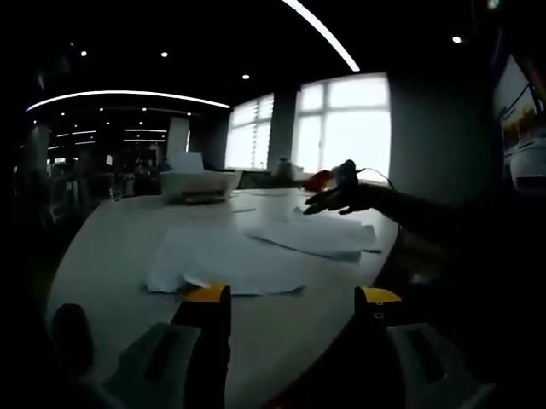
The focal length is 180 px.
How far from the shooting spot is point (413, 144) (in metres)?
1.825

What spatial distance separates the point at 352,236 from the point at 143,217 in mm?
690

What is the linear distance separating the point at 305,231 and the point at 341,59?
125.22 inches

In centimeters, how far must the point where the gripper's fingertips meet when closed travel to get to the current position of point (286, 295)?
14.0

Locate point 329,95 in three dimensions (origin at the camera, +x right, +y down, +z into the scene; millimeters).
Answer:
(700, -1821, 2556)

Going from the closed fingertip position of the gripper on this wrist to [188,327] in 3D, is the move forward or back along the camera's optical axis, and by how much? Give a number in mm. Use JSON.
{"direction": "back", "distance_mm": 64}

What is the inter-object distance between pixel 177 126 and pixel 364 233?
5836mm

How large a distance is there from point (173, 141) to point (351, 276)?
5799mm

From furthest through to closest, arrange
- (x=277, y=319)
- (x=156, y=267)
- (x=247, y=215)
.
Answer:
(x=247, y=215) > (x=156, y=267) > (x=277, y=319)

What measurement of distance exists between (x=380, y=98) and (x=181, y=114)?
5.366 metres

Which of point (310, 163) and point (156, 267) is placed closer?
point (156, 267)

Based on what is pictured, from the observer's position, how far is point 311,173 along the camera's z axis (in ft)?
9.474

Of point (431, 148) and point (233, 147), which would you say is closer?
point (431, 148)

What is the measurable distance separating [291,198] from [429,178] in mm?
1889

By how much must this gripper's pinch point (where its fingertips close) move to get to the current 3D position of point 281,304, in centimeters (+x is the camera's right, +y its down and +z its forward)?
(-0.5, 8.4, 9.2)

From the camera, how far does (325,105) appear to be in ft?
8.626

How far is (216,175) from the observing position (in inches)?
35.15

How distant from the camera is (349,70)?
7.235ft

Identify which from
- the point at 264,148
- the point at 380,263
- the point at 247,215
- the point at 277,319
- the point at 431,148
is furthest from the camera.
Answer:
the point at 264,148

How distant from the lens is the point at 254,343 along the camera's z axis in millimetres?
145

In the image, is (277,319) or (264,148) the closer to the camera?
(277,319)

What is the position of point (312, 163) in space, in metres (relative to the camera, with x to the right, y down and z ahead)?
(0.413, -0.693, 2.926)

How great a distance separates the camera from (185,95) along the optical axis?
300.5 centimetres

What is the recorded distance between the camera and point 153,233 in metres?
0.375

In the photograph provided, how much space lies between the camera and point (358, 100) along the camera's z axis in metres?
2.251

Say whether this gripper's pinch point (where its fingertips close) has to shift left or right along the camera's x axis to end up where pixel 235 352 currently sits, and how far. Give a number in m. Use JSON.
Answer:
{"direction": "left", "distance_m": 0.050}

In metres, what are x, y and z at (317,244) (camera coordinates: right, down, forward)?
(0.074, 0.099, 0.435)
